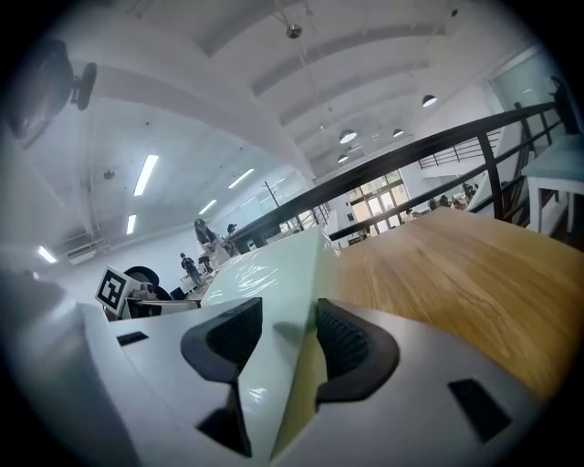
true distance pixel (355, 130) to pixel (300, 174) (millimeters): 3615
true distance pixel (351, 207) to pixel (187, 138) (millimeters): 7880
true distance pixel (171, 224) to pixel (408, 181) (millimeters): 12266
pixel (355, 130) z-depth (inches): 203
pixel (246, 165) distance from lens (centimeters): 534
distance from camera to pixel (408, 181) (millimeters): 5932
